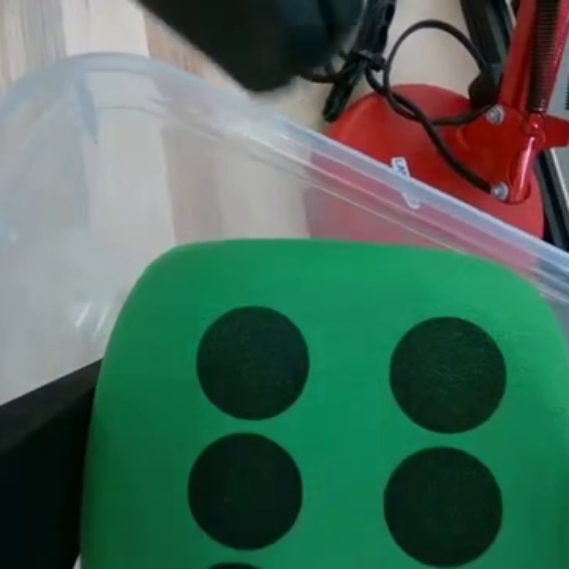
does the green die at (340,410) fall within 0.02 m of gripper tips
No
